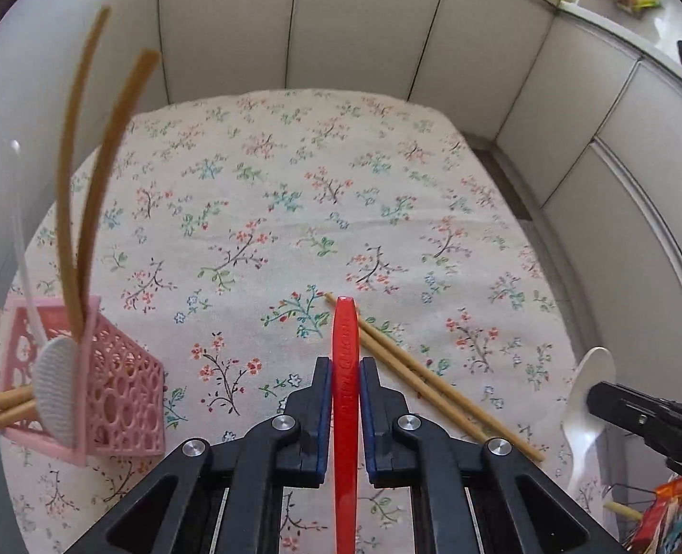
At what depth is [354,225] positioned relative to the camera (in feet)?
0.922

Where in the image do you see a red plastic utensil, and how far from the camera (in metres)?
(346, 323), 0.131 metres

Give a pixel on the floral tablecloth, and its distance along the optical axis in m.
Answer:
[297, 204], 0.287 m

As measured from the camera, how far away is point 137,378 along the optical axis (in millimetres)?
137

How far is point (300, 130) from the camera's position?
1.178 ft

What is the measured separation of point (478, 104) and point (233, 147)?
0.926 metres

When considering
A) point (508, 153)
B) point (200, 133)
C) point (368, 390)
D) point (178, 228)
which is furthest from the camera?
point (508, 153)

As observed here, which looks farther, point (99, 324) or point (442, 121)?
point (442, 121)

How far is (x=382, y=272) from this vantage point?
255mm

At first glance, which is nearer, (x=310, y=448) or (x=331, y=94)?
(x=310, y=448)

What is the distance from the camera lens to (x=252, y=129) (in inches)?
13.65

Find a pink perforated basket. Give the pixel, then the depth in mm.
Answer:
(111, 385), 106 mm

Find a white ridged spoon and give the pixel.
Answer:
(57, 385)

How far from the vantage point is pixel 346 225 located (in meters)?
0.280

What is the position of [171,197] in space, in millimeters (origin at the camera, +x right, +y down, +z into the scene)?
(-182, -87, 270)

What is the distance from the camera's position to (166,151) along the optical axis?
31.0 cm

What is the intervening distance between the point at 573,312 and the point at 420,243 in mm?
750

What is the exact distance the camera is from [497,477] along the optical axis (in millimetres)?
47

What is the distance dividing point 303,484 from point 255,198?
0.887ft

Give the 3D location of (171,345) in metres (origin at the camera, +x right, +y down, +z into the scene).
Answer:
(-0.127, 0.050, 0.191)
